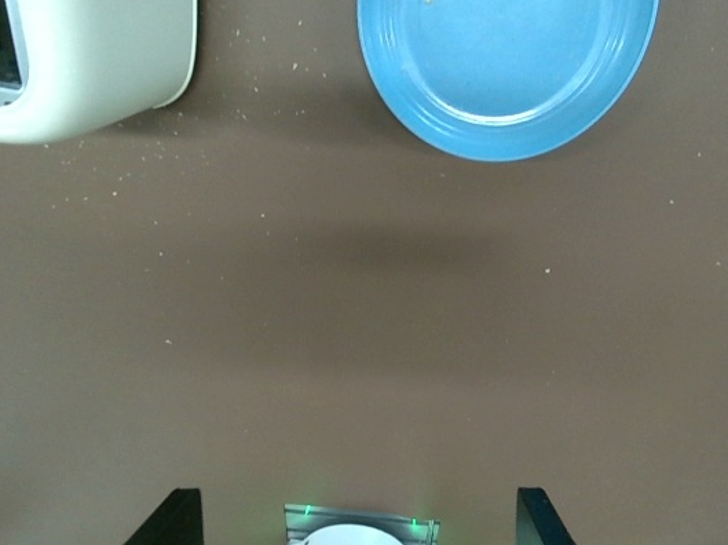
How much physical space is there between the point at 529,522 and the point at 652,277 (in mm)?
397

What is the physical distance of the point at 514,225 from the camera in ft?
1.482

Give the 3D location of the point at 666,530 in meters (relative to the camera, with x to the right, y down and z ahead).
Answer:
(0.367, 0.313, 0.606)

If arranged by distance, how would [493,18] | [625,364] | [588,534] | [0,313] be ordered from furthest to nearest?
[588,534], [0,313], [625,364], [493,18]

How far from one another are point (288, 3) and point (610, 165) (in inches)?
10.79

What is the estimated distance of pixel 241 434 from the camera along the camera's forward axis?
23.77 inches

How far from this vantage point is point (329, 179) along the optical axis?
0.452 meters

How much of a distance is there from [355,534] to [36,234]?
0.476 m

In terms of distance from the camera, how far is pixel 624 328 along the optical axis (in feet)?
1.591

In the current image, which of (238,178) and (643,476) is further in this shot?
(643,476)

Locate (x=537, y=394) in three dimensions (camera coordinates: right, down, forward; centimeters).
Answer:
(17.8, 12.5, 53.3)

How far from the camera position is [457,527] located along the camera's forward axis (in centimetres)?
64.2

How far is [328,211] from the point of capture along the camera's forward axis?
465 mm

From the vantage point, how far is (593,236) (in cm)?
44.8

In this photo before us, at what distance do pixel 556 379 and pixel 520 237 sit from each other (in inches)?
6.40

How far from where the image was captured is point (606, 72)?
37.2cm

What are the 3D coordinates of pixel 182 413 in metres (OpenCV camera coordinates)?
(-0.202, 0.158, 0.598)

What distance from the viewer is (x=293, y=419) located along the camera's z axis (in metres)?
0.584

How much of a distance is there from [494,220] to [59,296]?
1.398ft

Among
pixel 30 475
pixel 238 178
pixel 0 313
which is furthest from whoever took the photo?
pixel 30 475

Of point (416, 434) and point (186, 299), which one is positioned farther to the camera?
point (416, 434)

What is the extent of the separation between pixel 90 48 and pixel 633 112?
362 millimetres

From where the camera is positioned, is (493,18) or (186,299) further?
(186,299)
